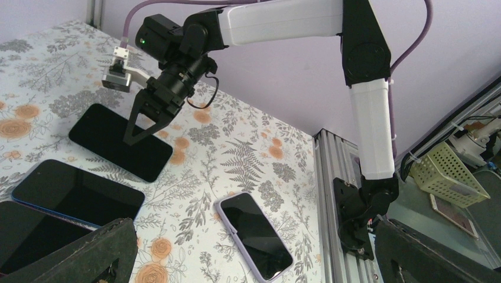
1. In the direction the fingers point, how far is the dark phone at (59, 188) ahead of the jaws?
20.5 cm
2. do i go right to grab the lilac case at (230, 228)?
no
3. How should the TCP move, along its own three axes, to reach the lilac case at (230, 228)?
3.9 cm left / 23.2 cm down / 24.3 cm forward
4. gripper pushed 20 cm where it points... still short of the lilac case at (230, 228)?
yes
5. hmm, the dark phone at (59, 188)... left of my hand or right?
left
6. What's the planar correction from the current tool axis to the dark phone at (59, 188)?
26.2 cm left / 13.1 cm down
